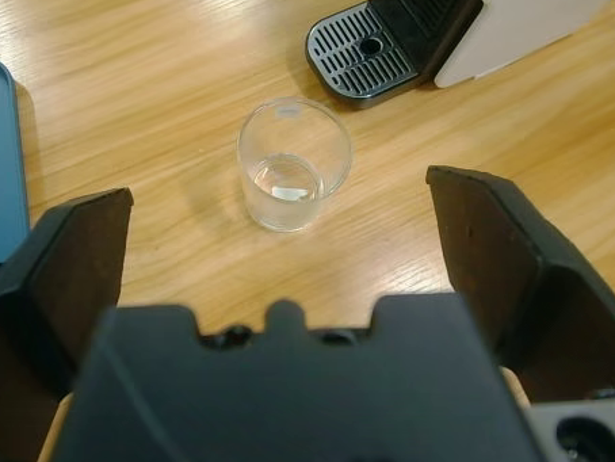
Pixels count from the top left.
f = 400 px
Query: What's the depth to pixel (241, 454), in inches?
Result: 1.7 in
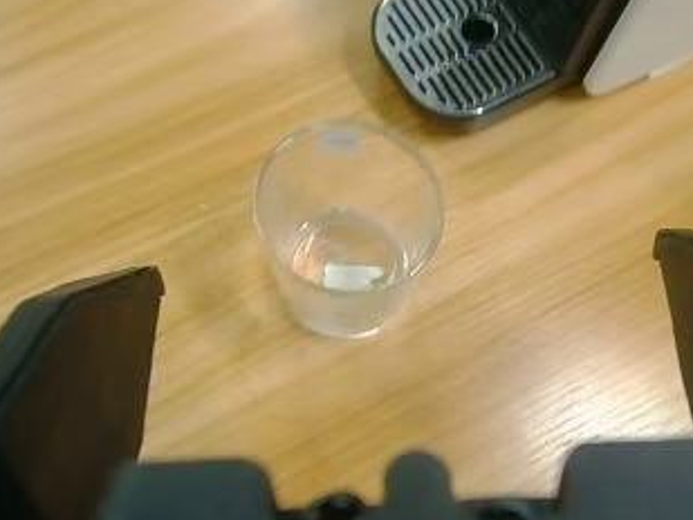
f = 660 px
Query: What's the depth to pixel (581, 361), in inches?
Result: 12.3 in
